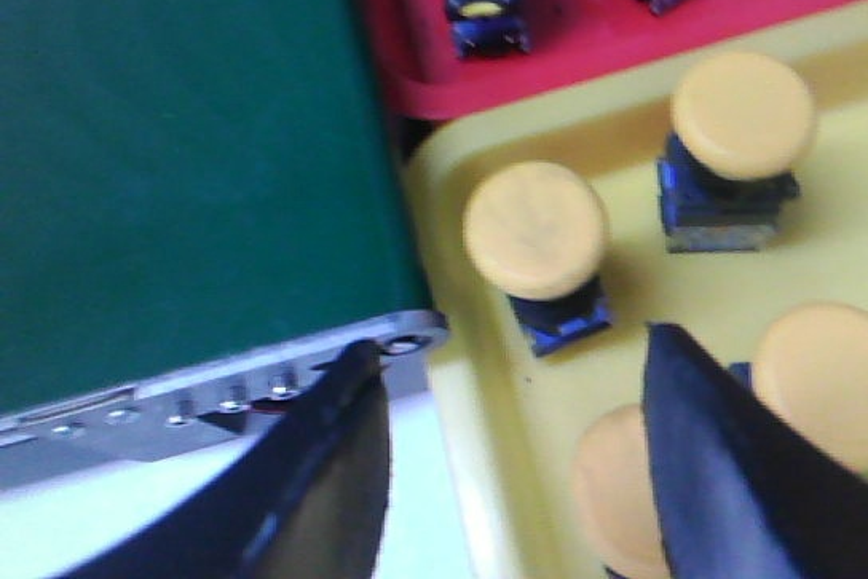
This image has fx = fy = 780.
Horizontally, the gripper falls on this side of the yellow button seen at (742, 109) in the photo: left
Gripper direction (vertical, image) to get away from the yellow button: down.
